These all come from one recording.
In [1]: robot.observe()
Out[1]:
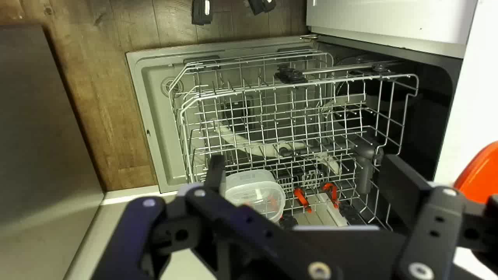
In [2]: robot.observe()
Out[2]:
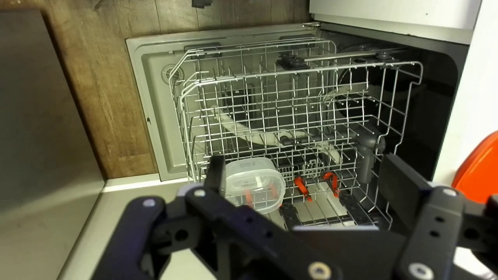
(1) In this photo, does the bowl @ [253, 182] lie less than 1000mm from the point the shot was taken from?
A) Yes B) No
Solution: A
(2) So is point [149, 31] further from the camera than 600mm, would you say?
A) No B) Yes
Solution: B
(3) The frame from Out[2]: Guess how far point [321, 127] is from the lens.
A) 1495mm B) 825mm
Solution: B
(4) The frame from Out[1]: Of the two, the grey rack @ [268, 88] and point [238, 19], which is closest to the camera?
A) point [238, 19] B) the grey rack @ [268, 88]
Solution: B
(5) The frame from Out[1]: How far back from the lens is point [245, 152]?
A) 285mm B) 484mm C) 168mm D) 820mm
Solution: D
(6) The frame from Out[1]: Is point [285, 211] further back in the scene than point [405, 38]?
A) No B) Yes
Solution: B
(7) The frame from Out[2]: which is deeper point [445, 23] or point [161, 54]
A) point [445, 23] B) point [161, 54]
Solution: B
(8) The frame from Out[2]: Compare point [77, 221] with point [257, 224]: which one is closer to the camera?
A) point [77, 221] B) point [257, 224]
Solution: B
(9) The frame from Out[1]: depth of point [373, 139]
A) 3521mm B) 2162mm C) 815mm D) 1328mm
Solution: C
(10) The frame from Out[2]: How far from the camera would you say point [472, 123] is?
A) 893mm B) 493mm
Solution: B
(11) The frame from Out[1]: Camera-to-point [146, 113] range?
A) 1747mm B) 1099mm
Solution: B
